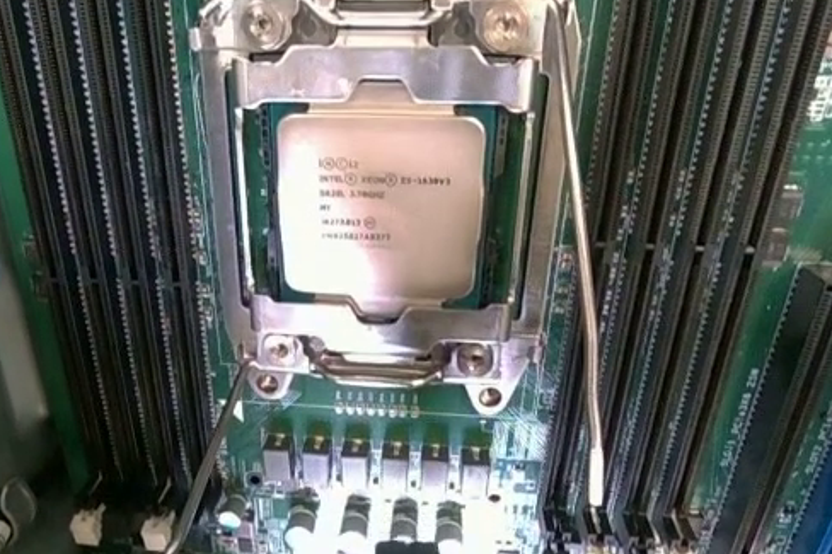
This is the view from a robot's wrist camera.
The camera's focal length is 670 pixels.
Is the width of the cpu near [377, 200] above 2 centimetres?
yes
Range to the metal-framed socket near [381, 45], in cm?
12.9 centimetres
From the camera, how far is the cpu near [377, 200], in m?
0.141 metres
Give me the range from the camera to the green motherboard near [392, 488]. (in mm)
177 millimetres
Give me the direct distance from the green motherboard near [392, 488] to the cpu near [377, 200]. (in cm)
7.6 centimetres
